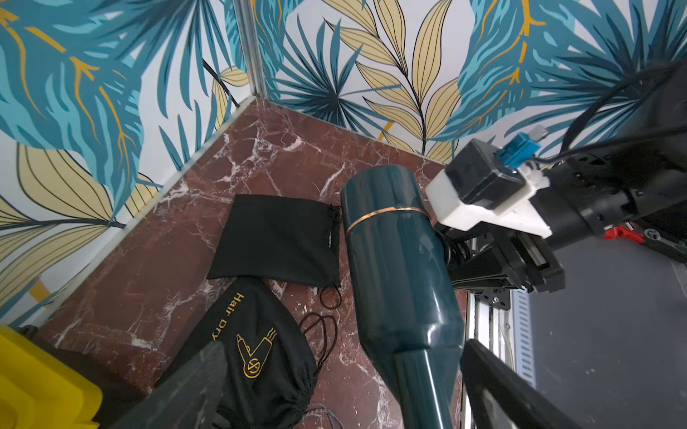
Straight-line distance, the barrel at (394, 267) to the gold dryer logo at (256, 356): 12.9 inches.
Side to side, the width of the flat black pouch is about 9.6 inches.
When the barrel and the gold dryer logo are compared by distance to the camera, the closer is the barrel.
The distance between the lens and the flat black pouch is 19.9 inches.
